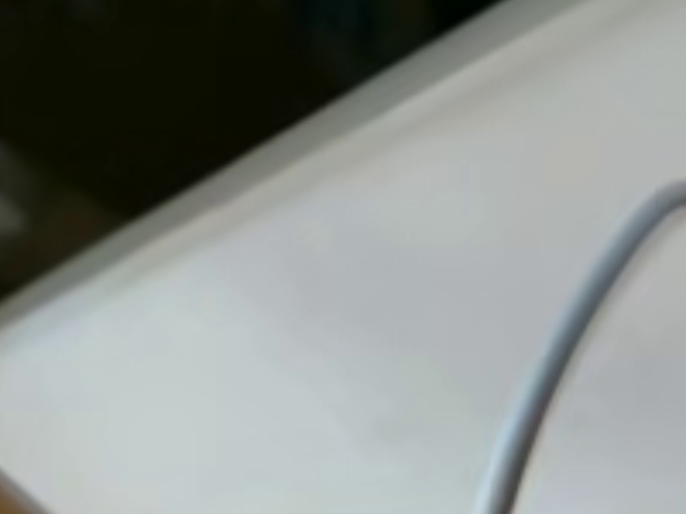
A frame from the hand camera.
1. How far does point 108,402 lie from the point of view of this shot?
109.8cm
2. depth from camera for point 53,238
137.3cm
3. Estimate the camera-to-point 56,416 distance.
117.5cm
